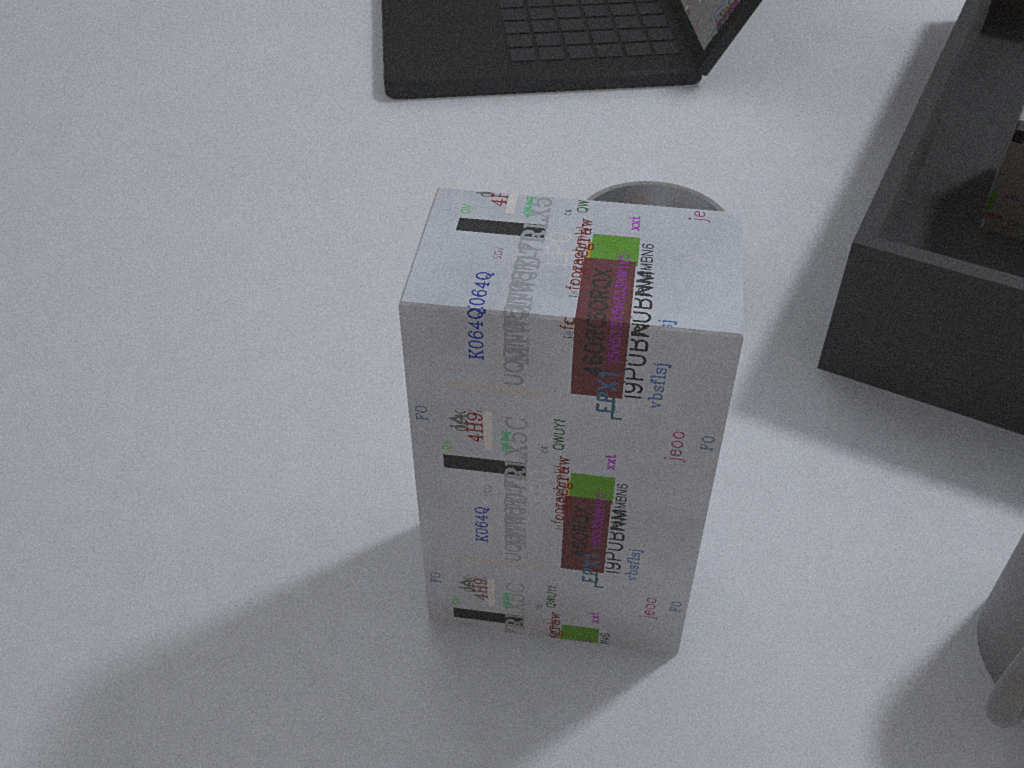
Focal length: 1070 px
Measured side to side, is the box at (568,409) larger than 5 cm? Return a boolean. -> True
